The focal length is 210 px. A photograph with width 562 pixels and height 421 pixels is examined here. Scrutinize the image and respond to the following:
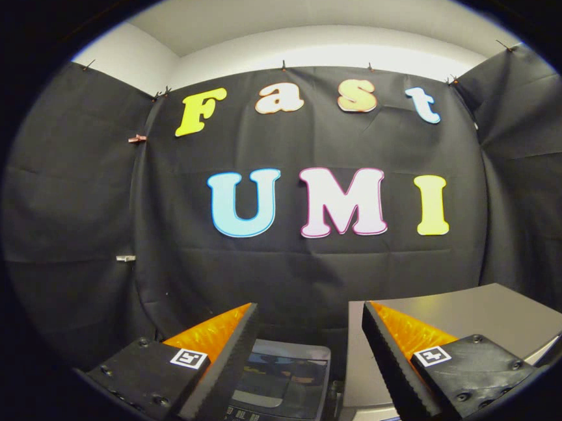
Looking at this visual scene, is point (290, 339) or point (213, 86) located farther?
point (213, 86)

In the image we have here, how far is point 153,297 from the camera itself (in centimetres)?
89.6

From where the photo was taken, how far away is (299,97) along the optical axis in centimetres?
90.3

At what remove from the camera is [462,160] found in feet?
2.31

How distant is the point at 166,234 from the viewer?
3.016 ft

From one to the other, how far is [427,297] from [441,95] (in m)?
1.20

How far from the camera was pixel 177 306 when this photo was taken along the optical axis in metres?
0.88

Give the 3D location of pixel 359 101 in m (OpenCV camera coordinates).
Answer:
(0.350, -0.616, 0.849)

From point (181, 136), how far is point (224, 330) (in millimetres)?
1140

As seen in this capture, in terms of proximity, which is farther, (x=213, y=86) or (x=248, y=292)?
(x=213, y=86)

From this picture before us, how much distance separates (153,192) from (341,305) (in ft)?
3.54

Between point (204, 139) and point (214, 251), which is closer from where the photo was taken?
point (214, 251)

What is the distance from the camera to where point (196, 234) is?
0.90m

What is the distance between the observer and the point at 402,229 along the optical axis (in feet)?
2.51

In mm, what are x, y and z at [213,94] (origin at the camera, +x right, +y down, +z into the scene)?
(-409, -749, 992)

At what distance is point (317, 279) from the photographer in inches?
31.16

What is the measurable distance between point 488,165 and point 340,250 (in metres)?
0.87
